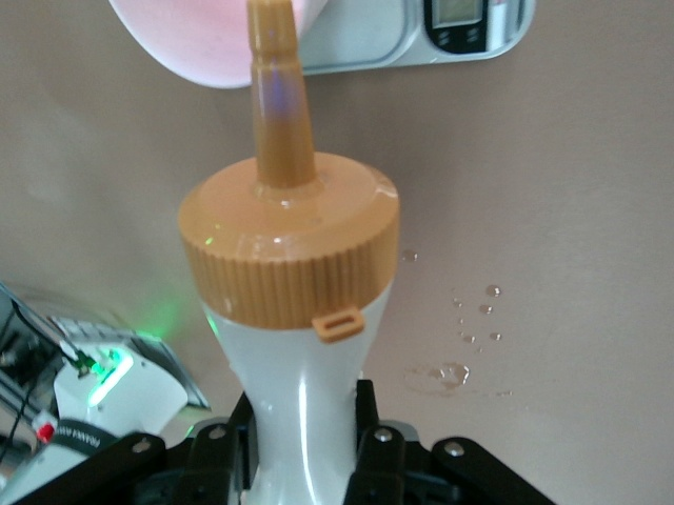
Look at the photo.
Prompt: Compared with the spot at pixel (184, 465), is the pink cup seen at (201, 37) farther from the camera?
Response: Yes

Prompt: Find the distance between the sauce bottle seen at (300, 422) and the camera.
Response: About 11.3 centimeters

Prompt: How long would a straight line from the pink cup seen at (201, 37) to the sauce bottle seen at (300, 422) be?
Response: About 14.0 centimeters

Prompt: How far from the spot at pixel (331, 440) is the spot at pixel (27, 355)?
Response: About 91.0 centimeters

Prompt: the spot at pixel (331, 440) further than 20 centimeters from cam
Response: No

Prompt: Range to the spot at pixel (374, 376)?
Response: About 47.3 centimeters

Prompt: Depth reading at the spot at pixel (609, 79)?
Response: About 22.1 centimeters

